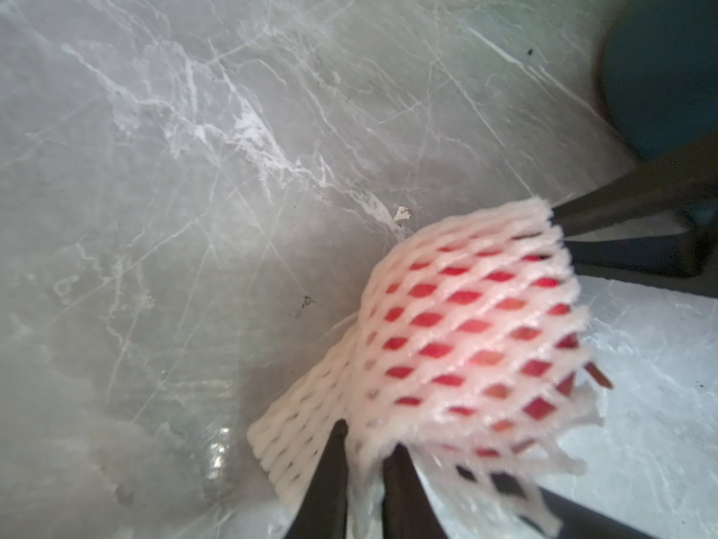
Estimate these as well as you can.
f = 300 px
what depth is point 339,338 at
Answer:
It's roughly 12.2 centimeters from the lens.
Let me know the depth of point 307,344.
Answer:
12.0 centimeters, roughly.
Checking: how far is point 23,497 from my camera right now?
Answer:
It's 10.2 centimeters away.
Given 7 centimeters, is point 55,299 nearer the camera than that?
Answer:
no
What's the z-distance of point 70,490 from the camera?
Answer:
Depth: 10.4 centimeters.
